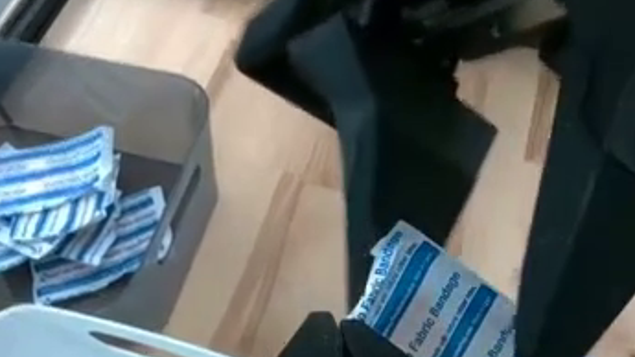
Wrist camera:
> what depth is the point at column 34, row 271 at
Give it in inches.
12.6 in
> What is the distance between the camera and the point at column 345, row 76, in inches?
5.6 in
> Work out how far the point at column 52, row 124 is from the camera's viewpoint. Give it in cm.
38.0 cm
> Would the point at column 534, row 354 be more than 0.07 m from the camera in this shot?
yes
